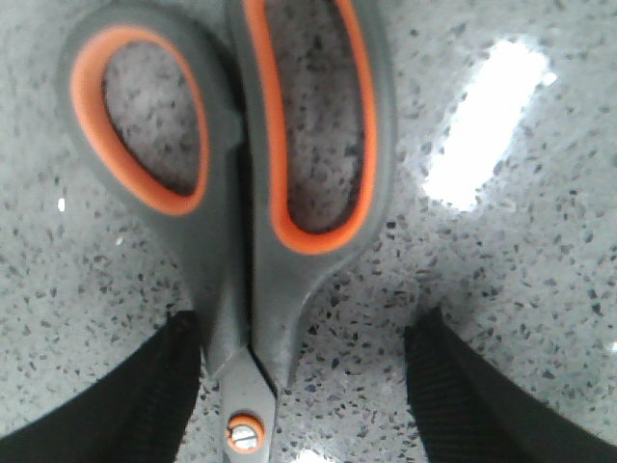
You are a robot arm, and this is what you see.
Question: What's the depth to the surface at (262,15)? No need to be exact.
Answer: 11 cm

Question: In terms of distance to the camera, which is greater: the surface at (200,335) or the surface at (398,383)?
Answer: the surface at (398,383)

Question: Depth of the surface at (503,436) from the viewer? No need to be exact.
Answer: 7 cm

